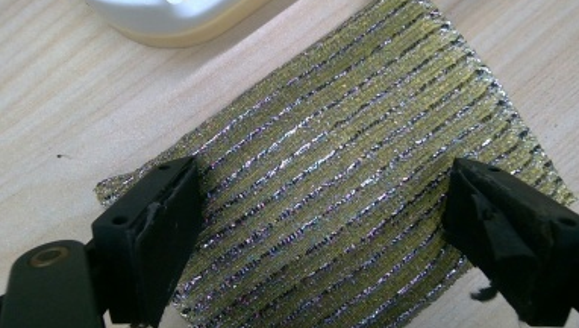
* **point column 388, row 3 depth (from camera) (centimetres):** 11.6
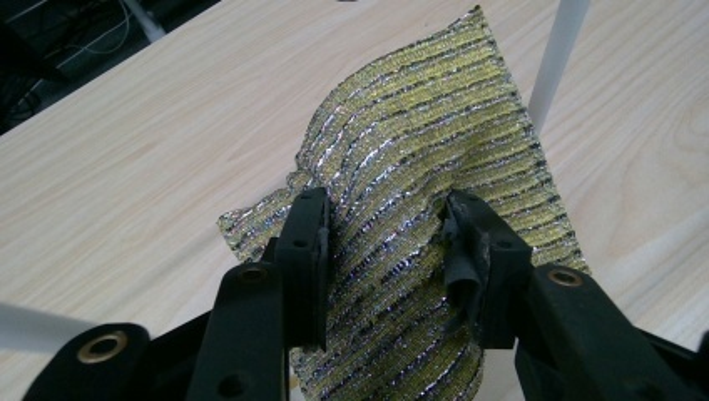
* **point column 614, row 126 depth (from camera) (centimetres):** 19.8
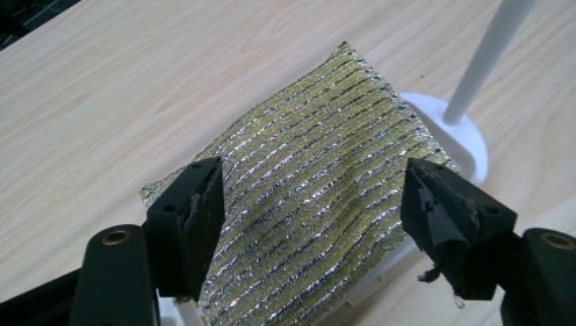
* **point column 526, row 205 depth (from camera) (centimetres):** 14.0
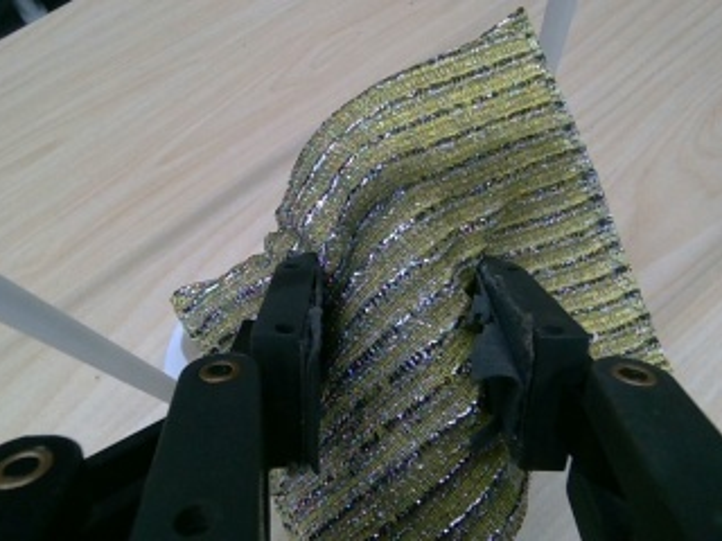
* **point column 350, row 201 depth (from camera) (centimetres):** 10.2
